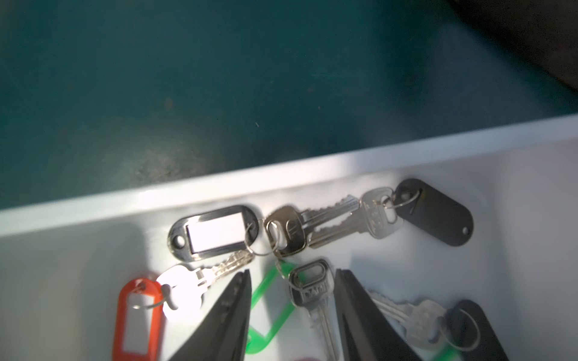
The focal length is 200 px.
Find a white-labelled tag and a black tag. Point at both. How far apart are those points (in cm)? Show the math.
White-labelled tag: at (216, 232), depth ≈ 10.7 cm
Black tag: at (438, 215), depth ≈ 11.4 cm
Offset in the image plane ≈ 12.2 cm
Depth offset = 11.4 − 10.7 = 0.7 cm
Straight-line distance = √(offset in the image plane² + depth offset²) = √(12.2² + 0.7²) = 12.2 cm
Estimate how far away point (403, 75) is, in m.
0.12
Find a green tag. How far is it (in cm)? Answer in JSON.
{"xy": [269, 313], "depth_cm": 11.1}
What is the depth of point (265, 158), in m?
0.12
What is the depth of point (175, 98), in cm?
11.8
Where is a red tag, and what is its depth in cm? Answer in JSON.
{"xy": [138, 318], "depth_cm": 10.3}
